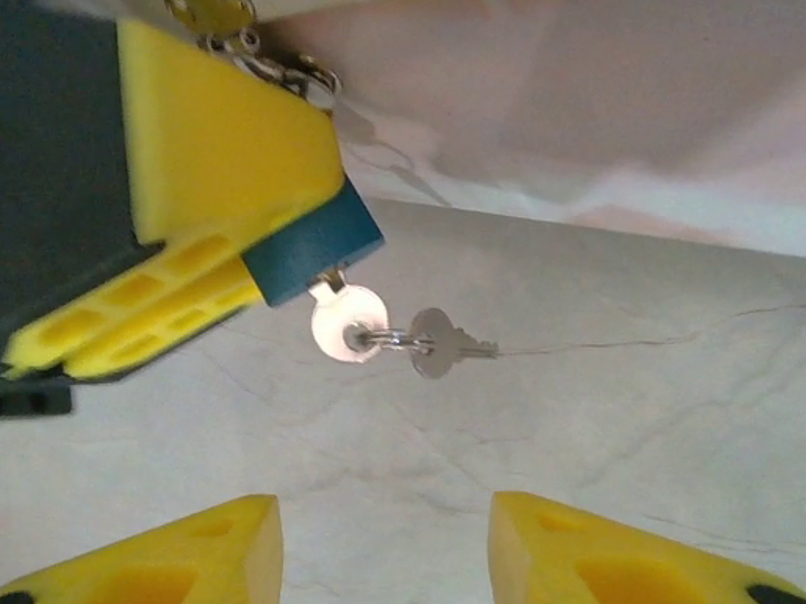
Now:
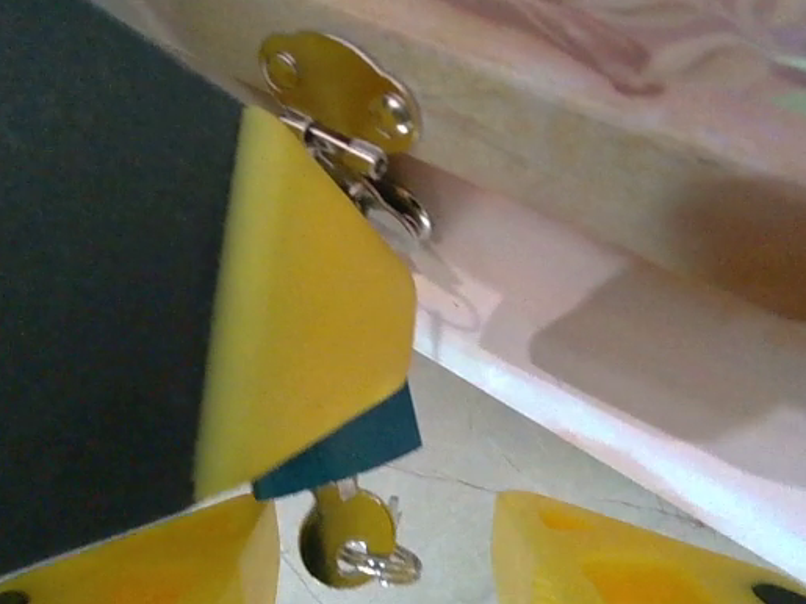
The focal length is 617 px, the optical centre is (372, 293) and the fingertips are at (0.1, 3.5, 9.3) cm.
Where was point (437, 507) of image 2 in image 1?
[569, 376]
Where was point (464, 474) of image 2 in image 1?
[585, 337]
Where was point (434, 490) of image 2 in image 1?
[560, 359]
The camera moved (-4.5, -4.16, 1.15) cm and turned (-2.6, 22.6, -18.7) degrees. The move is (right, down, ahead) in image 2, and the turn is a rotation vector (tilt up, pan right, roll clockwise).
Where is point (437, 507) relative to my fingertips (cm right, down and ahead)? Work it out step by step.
Match in image 1: (569, 376)
Lens distortion: small
With the camera's turn undone = (569, 376) rotated by (2.6, -22.6, 18.7) degrees = (292, 363)
Shift in x = 292 - 437 = -145 px
Pixels from centre = 292 - 372 = -80 px
Depth = (focal length * move right - pixels from centre * move ahead) / shift = (617 * (-4.5) - (-80) * 1.15) / (-145) = (-2776.5 - (-92)) / (-145) = -2684.5 / (-145) = 18.5 cm
Right of the camera = (x - centre x) * depth / focal length = (437 - 372) * 18.5 / 617 = 1.9 cm
Down from the camera = (y - centre y) * depth / focal length = (507 - 293) * 18.5 / 617 = 6.4 cm
From the fingertips = (right, down, depth) - fingertips = (1.9, 6.4, 18.5) - (0.1, 3.5, 9.3) = (1.8, 2.9, 9.2) cm
Would the fingertips close on that exact spot? no
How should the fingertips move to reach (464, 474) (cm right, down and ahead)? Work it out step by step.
Match in image 1: (585, 337)
Lens distortion: small
With the camera's turn undone = (585, 337) rotated by (2.6, -22.6, 18.7) degrees = (318, 332)
Shift in x = 318 - 464 = -146 px
Pixels from centre = 318 - 372 = -54 px
Depth = (focal length * move right - pixels from centre * move ahead) / shift = (617 * (-4.5) - (-54) * 1.15) / (-146) = (-2776.5 - (-62.1)) / (-146) = -2714.4 / (-146) = 18.6 cm
Right of the camera = (x - centre x) * depth / focal length = (464 - 372) * 18.6 / 617 = 2.8 cm
Down from the camera = (y - centre y) * depth / focal length = (474 - 293) * 18.6 / 617 = 5.5 cm
From the fingertips = (right, down, depth) - fingertips = (2.8, 5.5, 18.6) - (0.1, 3.5, 9.3) = (2.7, 2.0, 9.3) cm
Would the fingertips close on that exact spot? no
